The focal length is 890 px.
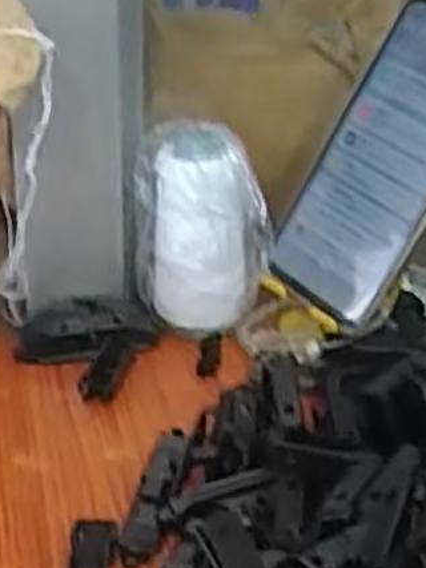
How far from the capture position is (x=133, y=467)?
0.43m

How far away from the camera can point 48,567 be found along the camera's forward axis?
365mm

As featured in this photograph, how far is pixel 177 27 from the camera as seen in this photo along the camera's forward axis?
529 mm

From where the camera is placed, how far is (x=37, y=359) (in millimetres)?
492

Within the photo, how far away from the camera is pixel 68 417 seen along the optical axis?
45.8 centimetres

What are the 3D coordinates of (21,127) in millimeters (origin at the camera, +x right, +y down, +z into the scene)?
(-88, -72, 418)

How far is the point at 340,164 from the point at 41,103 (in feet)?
0.53

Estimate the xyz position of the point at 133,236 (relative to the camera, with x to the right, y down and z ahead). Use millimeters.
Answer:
(-45, -27, 509)

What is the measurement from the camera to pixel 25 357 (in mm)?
493

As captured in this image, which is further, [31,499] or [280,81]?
[280,81]

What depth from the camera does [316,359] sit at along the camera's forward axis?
1.616 ft

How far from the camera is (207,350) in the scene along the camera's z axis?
19.96 inches

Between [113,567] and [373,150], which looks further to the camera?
[373,150]

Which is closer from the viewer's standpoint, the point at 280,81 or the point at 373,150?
the point at 373,150

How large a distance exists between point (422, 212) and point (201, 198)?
11.9 centimetres

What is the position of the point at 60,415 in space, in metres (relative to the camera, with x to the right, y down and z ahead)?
(-0.079, 0.069, 0.459)

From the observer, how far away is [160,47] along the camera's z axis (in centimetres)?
53.0

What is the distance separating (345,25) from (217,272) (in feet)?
0.59

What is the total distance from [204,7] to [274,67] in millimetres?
57

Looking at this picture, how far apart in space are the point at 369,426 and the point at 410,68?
0.19 m

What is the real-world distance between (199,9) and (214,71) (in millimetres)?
36

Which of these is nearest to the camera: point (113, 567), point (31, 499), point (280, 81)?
point (113, 567)

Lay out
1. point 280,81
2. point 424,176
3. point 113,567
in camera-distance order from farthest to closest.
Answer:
1. point 280,81
2. point 424,176
3. point 113,567
